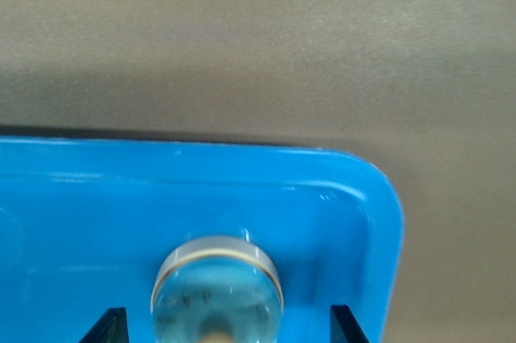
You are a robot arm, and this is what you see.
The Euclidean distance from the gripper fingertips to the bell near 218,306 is 25 millimeters.
